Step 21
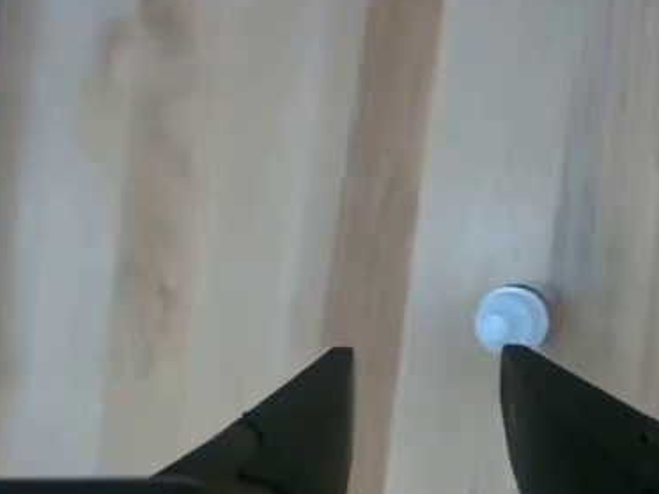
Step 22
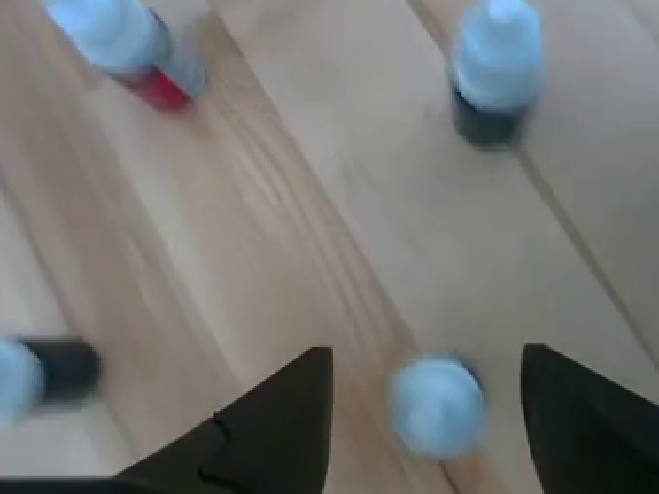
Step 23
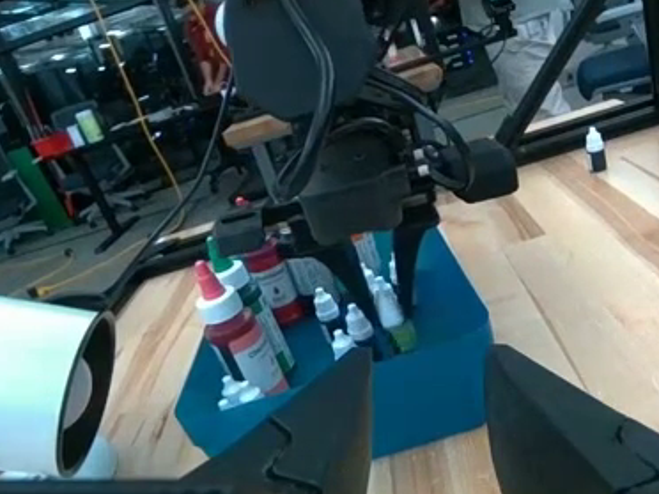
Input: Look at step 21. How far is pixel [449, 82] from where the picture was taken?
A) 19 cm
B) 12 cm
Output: A)
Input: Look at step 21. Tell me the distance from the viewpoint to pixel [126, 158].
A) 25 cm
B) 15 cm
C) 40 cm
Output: A)
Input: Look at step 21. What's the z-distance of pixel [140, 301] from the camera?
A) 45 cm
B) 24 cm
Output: B)
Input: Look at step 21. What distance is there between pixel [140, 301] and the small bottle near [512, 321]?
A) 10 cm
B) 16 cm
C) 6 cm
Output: B)
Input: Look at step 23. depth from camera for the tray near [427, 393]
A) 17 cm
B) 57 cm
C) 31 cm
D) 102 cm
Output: C)
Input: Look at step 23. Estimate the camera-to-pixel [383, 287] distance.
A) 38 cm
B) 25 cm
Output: A)
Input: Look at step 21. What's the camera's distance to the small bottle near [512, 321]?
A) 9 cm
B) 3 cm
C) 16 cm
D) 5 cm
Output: C)
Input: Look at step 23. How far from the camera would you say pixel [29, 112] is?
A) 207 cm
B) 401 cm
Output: B)
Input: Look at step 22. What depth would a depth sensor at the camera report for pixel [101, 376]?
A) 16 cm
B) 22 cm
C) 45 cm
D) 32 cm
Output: A)
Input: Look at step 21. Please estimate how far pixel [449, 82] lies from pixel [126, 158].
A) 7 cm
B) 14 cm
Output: B)
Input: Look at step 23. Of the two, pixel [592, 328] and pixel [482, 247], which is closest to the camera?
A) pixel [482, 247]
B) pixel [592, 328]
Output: B)
